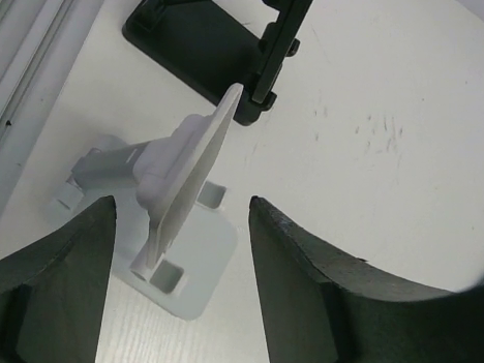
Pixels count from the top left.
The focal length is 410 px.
In the approach direction, what's the distance between the fingertips and the black stand at (176, 26) (cm)?
17.2 cm

Does the ray from the fingers go within 1.5 cm of the black stand at (176, 26)?
no

Determine the axial distance between the fingertips and the small white folding phone stand at (176, 266). Give it in cm.
2.5 cm

